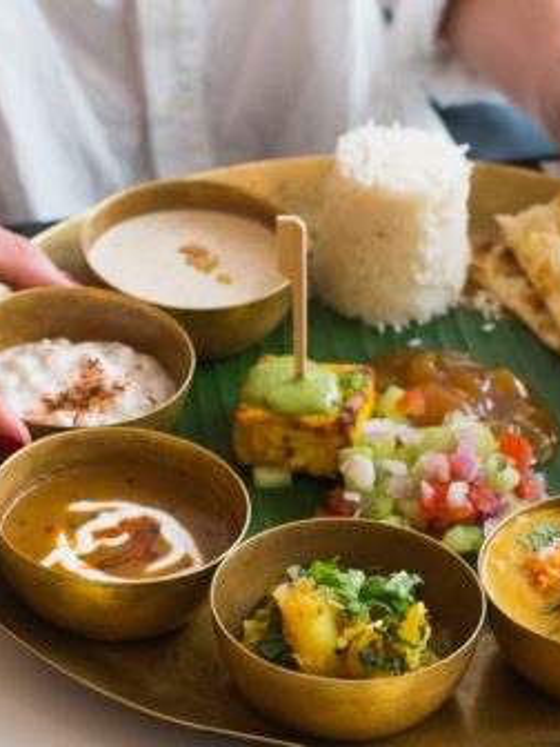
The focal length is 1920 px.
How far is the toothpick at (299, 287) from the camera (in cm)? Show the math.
Opposite edges: (290, 214), (300, 379)
Real span ≈ 6.2 cm
Span in pixels = √((300 − 290)² + (379 − 214)²) = 165 px
Depth = focal length × real span / span in pixels = 1920 × 6.2 / 165 = 72.1 cm
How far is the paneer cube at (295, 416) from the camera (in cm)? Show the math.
Opposite edges: (233, 413), (371, 413)
Real span ≈ 5.0 cm
Span in pixels = 371 − 233 = 138 px
Depth = focal length × real span / span in pixels = 1920 × 5.0 / 138 = 69.6 cm
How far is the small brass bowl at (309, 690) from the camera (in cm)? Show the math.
Opposite edges: (210, 618), (485, 618)
Real span ≈ 8.6 cm
Span in pixels = 485 − 210 = 275 px
Depth = focal length × real span / span in pixels = 1920 × 8.6 / 275 = 60.0 cm
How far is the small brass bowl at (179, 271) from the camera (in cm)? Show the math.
Opposite edges: (84, 261), (279, 261)
Real span ≈ 8.0 cm
Span in pixels = 279 − 84 = 195 px
Depth = focal length × real span / span in pixels = 1920 × 8.0 / 195 = 78.8 cm
